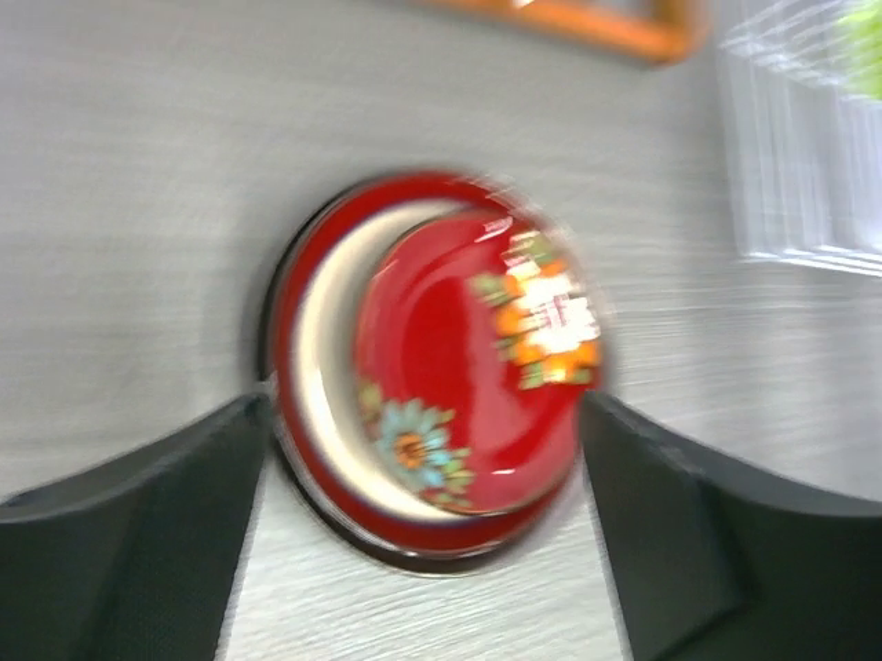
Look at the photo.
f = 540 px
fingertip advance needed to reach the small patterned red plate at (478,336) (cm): 10.7
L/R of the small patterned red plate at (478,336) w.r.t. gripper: right
